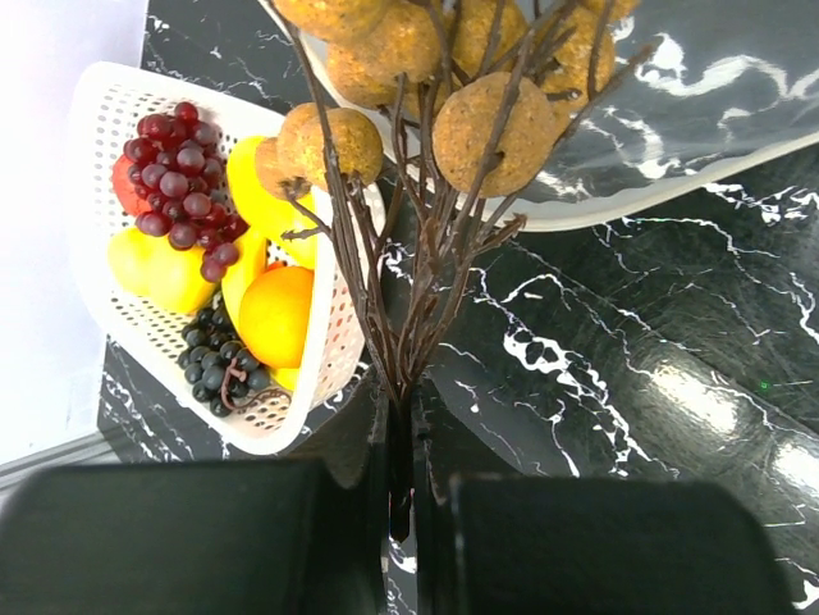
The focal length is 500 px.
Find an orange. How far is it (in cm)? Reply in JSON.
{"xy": [274, 310], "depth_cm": 34.8}
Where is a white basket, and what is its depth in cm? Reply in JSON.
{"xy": [115, 95], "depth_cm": 44.4}
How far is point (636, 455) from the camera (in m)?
0.285
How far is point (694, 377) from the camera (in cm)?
26.1
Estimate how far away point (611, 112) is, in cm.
26.4
